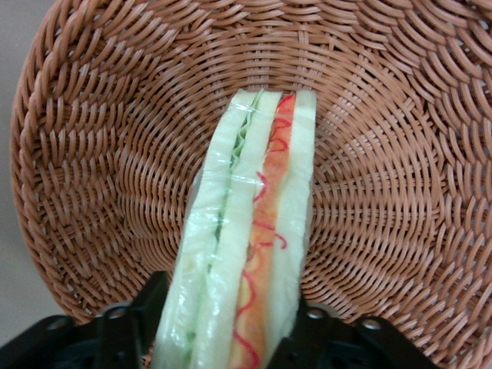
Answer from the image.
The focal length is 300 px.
the basket at (128, 84) lateral side	Left.
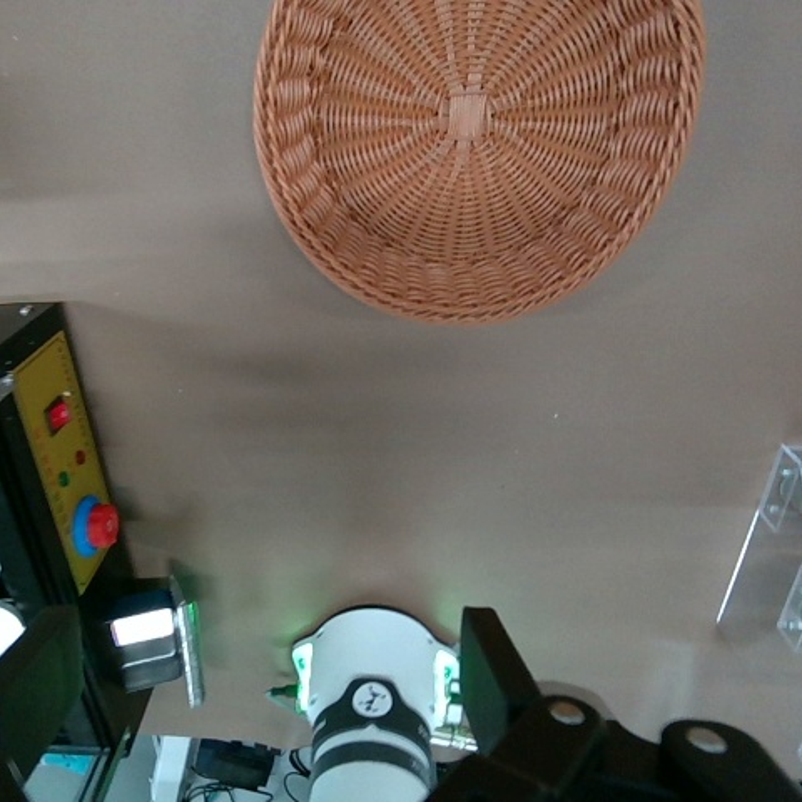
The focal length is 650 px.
the basket at (465, 154) lateral side	Right.
